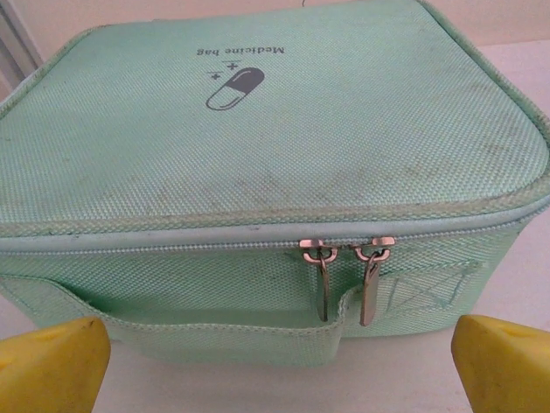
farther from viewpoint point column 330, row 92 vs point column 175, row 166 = point column 330, row 92
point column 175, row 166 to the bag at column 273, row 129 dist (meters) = 0.044
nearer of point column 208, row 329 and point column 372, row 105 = point column 208, row 329
